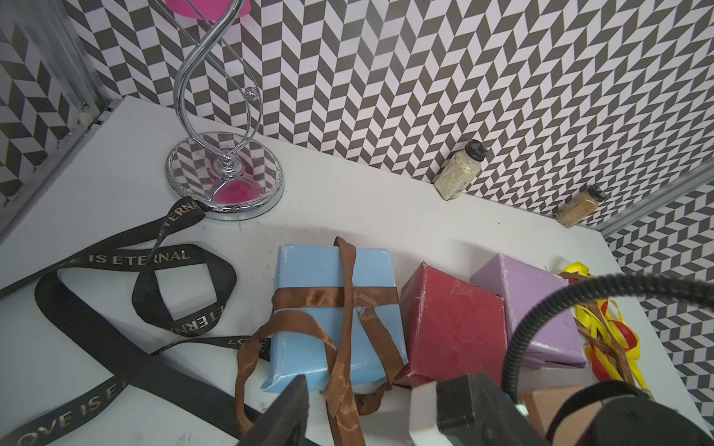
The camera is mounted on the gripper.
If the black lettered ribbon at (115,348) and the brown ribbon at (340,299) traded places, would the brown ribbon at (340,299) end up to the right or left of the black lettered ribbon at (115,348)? left
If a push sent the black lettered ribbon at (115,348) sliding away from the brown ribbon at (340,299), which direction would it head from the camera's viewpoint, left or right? left
